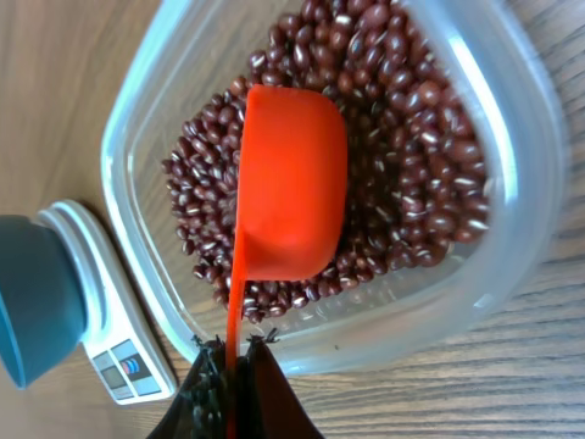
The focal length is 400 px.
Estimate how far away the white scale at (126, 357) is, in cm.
38.5
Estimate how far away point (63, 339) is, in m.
0.345
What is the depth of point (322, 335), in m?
0.112
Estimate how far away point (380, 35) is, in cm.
11.3
